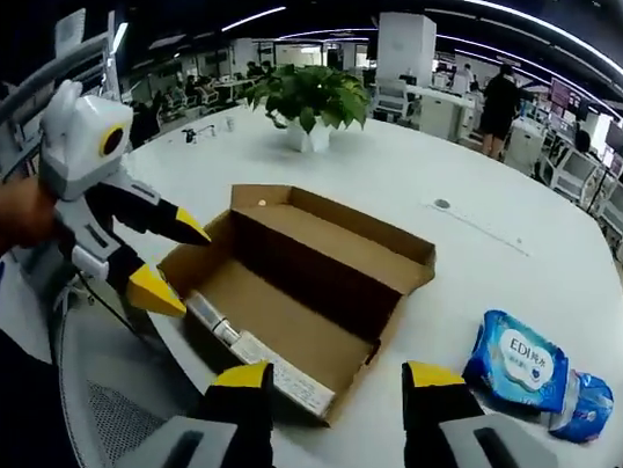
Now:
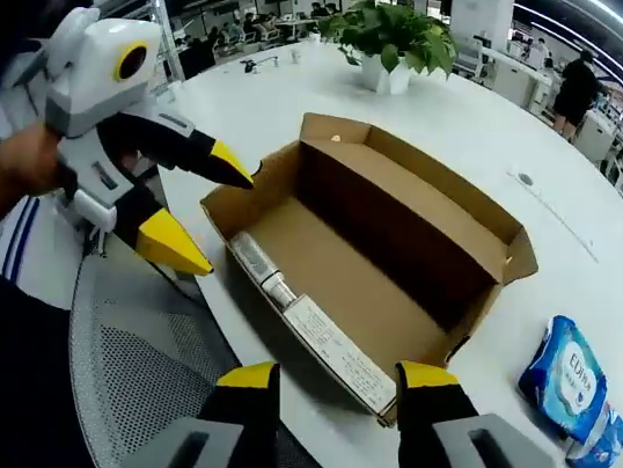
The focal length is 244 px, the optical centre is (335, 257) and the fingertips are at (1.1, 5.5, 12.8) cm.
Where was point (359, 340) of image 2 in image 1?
[293, 360]
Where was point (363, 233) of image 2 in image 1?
[290, 279]
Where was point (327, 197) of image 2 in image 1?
[257, 254]
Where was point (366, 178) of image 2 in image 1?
[286, 235]
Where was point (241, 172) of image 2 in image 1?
[200, 232]
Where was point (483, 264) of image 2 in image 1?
[389, 284]
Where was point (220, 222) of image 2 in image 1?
[175, 283]
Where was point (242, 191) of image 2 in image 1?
[197, 251]
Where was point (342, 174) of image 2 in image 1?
[267, 234]
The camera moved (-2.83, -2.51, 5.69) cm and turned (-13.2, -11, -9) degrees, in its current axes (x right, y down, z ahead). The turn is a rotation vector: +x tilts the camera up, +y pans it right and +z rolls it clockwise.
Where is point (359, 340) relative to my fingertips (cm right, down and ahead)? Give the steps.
Same point in image 1: (293, 360)
Lens distortion: too large to triangulate
Depth by eye: about 24.6 cm
Right of the camera: about 2.5 cm
Down from the camera: about 8.8 cm
Offset = (right, down, depth) - fingertips = (2.5, 8.8, 24.6) - (1.1, 5.5, 12.8) = (1.4, 3.3, 11.8) cm
Between the fingers? no
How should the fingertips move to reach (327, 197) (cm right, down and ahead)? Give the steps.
Same point in image 1: (257, 254)
Lens distortion: too large to triangulate
Depth by eye: about 32.5 cm
Right of the camera: about -1.2 cm
Down from the camera: about -8.2 cm
Offset = (right, down, depth) - fingertips = (-1.2, -8.2, 32.5) - (1.1, 5.5, 12.8) = (-2.3, -13.7, 19.7) cm
Between the fingers? no
